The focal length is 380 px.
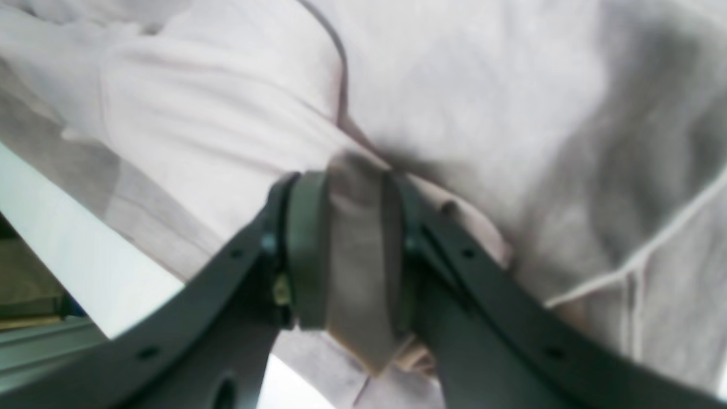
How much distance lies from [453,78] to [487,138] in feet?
0.075

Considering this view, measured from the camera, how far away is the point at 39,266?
0.839 meters

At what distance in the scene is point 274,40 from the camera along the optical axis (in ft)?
0.469

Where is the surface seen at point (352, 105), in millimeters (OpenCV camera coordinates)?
(-4, -36, 139)

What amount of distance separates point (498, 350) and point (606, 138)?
0.261 feet

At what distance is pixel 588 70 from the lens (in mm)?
111

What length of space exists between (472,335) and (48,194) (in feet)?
0.978

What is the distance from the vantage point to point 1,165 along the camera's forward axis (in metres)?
0.283

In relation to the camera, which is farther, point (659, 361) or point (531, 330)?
point (659, 361)

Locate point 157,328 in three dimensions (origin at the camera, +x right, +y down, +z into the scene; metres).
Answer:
(-0.034, 0.021, 0.060)

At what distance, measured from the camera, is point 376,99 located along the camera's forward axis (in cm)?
13.5

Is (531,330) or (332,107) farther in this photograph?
(332,107)

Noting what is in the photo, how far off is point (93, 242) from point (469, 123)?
227 mm

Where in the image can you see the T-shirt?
(357, 272)

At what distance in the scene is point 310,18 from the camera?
0.456ft

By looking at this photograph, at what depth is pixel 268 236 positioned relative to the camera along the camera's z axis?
0.285 feet

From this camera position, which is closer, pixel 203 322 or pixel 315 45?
pixel 203 322

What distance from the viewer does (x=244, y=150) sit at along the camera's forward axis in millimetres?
149
